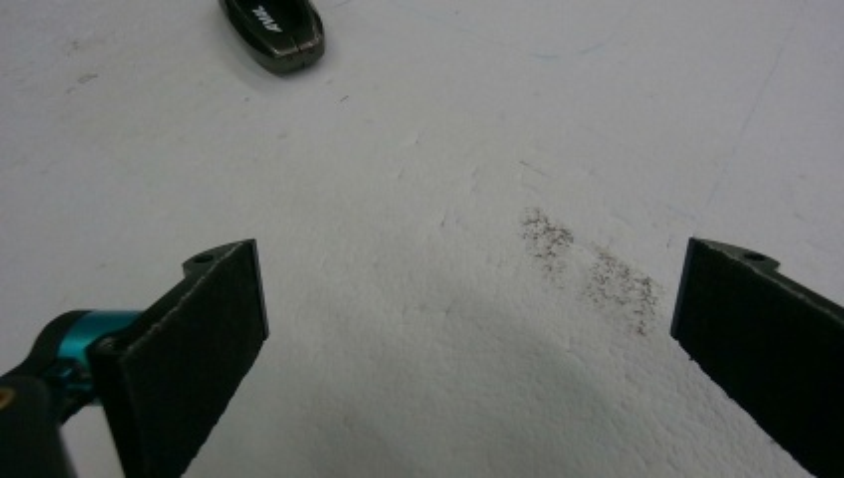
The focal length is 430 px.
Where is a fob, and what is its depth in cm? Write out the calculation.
Location: (277, 24)
Edges: (241, 36), (323, 36)
Size in pixels = 323 - 241 = 82 px
Actual size ~ 3.8 cm
Distance from the camera = focal length * actual size / size in pixels = 430 * 3.8 / 82 = 19.9 cm
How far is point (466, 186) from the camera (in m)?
0.163
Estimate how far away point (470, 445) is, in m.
0.115
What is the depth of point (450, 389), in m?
0.123
